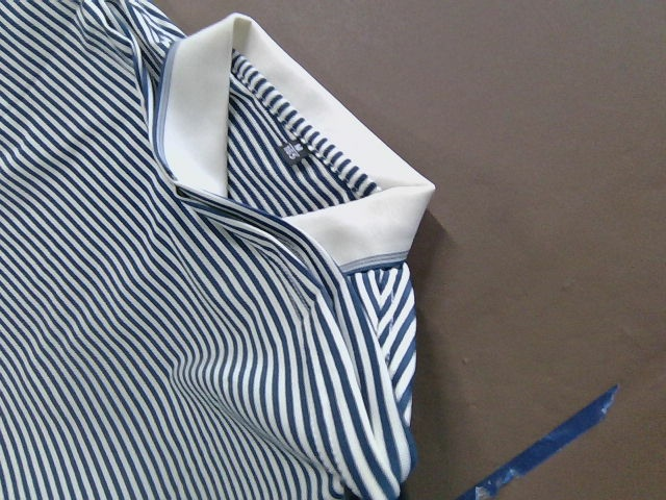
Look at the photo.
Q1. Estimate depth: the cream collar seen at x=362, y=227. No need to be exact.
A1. Around 25 cm.

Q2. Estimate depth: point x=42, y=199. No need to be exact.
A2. Around 31 cm.

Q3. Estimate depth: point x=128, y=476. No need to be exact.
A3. Around 28 cm.

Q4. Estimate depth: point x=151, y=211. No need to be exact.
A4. Around 29 cm.

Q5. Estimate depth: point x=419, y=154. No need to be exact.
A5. Around 27 cm.

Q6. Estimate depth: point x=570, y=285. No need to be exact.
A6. Around 25 cm.

